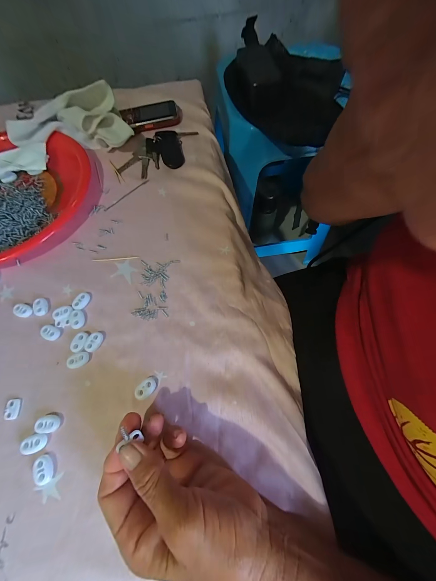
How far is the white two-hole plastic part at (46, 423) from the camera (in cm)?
21.6
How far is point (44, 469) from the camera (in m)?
0.198
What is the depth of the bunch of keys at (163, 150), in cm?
35.1
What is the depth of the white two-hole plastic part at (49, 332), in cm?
25.1
